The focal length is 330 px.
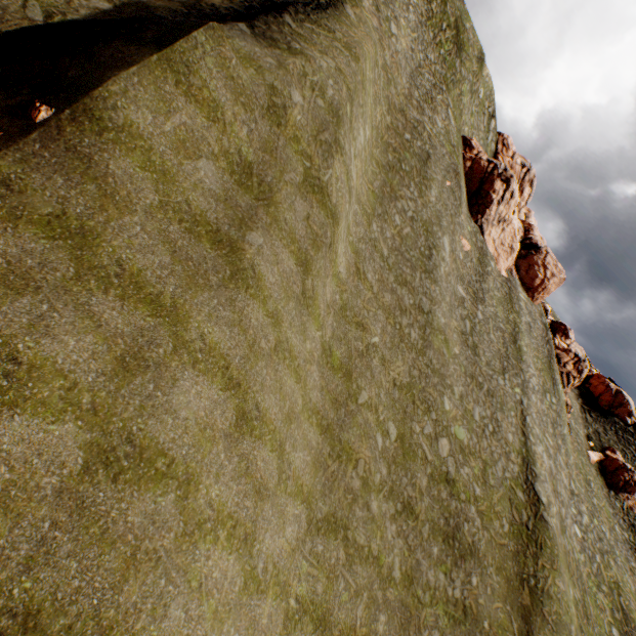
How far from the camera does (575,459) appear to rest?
4175cm

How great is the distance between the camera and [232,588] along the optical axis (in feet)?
32.2

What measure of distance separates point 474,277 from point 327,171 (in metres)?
25.6

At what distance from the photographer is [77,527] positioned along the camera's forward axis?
7230mm

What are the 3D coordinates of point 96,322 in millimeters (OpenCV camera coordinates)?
(-5517, 98, 8227)

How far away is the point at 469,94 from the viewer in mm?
46342

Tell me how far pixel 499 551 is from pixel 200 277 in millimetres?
27632

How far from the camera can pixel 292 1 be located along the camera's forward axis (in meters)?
20.5

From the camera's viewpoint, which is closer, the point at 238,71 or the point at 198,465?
the point at 198,465

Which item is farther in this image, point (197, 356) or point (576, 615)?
point (576, 615)

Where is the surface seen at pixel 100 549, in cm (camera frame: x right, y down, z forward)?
(-484, 516, 739)

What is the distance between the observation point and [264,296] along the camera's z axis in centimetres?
1253

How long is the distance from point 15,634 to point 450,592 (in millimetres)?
21444

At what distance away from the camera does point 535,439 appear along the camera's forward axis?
1256 inches

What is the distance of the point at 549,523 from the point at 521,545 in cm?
450

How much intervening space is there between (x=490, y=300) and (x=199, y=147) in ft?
113

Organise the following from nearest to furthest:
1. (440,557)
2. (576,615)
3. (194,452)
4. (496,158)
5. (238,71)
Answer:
(194,452) < (238,71) < (440,557) < (576,615) < (496,158)

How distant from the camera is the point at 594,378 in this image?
57282 millimetres

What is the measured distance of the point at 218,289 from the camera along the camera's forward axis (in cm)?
1098

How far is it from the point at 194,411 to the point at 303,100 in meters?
14.5

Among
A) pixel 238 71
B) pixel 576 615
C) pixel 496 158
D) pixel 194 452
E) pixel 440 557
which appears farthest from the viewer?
pixel 496 158

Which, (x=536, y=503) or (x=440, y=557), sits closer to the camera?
(x=440, y=557)

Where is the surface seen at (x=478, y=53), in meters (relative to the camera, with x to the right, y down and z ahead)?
(23.62, -38.79, 47.58)
